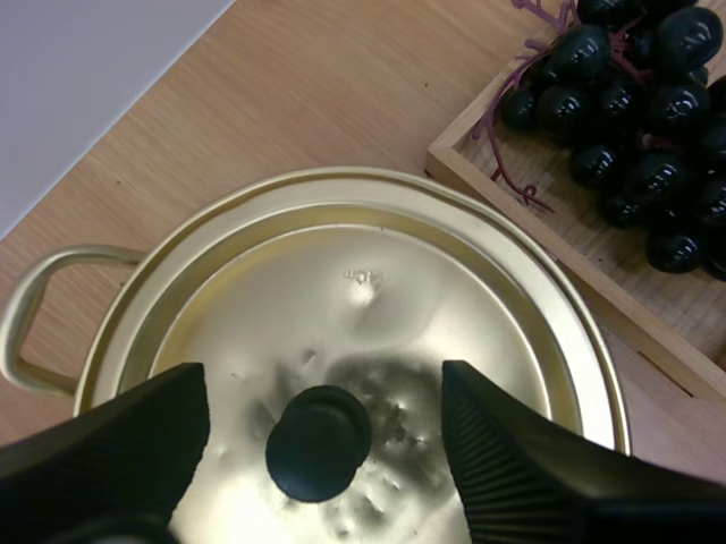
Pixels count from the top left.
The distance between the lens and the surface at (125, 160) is 24 centimetres.
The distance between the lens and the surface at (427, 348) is 14 centimetres.
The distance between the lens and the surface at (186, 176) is 24 centimetres.
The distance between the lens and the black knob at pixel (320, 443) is 11 centimetres.
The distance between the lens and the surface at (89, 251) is 15 centimetres.
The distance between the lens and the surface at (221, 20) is 25 centimetres.
